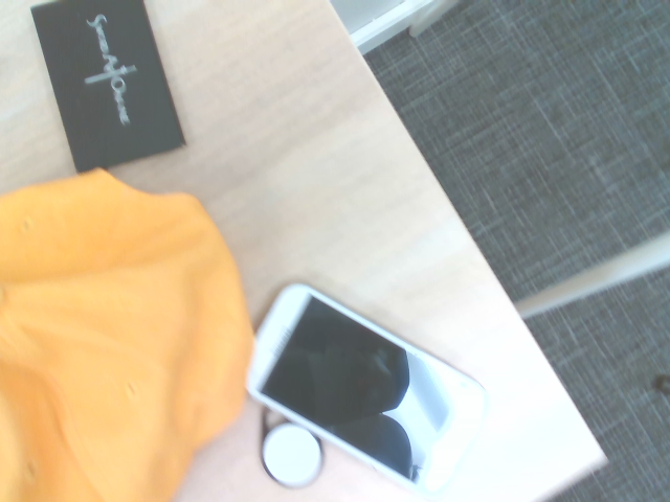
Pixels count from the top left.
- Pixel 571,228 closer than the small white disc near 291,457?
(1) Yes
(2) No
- 2
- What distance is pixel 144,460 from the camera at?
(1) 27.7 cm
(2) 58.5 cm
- 1
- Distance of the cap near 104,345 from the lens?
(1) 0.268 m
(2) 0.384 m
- 1
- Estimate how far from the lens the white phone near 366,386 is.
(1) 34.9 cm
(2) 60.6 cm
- 1
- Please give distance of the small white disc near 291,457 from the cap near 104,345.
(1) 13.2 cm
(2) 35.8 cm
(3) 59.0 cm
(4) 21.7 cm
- 1
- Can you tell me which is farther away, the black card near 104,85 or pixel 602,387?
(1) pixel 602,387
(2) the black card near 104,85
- 1
